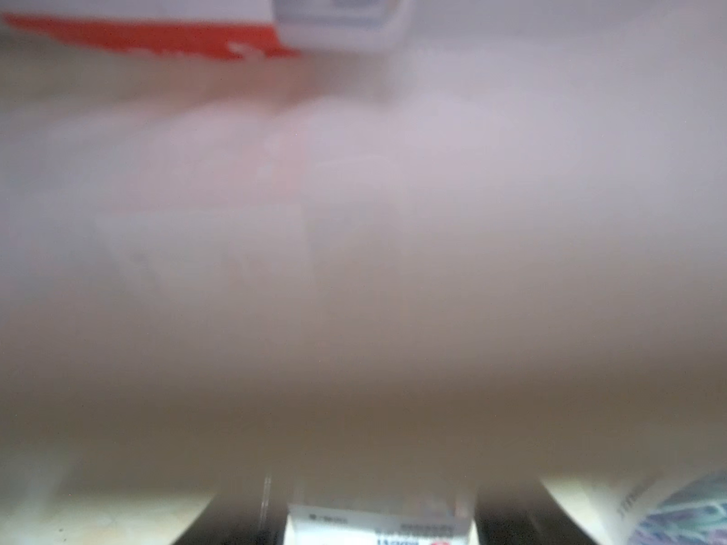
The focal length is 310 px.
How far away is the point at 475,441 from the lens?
0.089 m

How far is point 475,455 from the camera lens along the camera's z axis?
0.087 metres

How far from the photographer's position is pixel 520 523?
61mm

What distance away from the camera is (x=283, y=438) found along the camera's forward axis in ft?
0.301

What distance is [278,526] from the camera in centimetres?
7.8

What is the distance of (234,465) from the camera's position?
105mm

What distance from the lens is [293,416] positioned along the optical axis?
0.317 ft

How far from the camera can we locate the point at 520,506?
0.202 ft

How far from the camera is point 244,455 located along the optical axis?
10.4 centimetres
